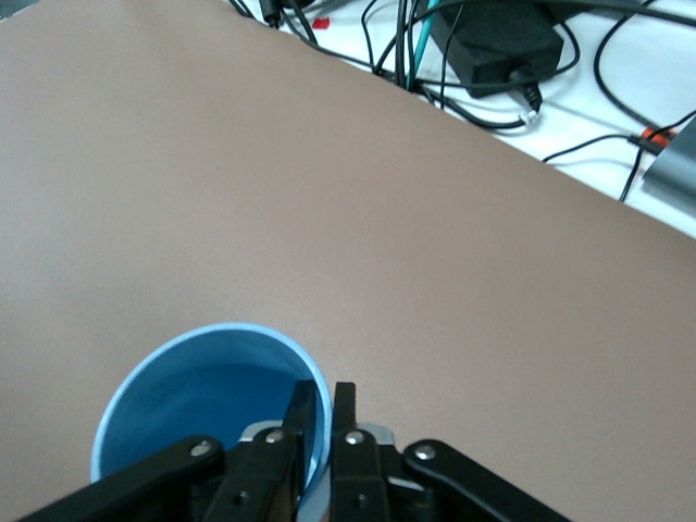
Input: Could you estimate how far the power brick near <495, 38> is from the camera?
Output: Approx. 37.3 centimeters
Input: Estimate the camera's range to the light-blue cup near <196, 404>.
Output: Approx. 17.9 centimeters
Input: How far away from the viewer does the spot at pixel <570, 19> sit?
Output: Approx. 42.7 centimeters
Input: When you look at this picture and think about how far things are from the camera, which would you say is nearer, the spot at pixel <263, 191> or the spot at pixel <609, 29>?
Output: The spot at pixel <263, 191>
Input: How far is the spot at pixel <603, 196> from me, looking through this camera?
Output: Approx. 30.5 centimeters
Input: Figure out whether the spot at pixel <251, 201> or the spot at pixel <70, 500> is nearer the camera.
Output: The spot at pixel <70, 500>
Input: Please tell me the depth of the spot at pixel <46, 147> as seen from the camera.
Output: Approx. 41.0 centimeters
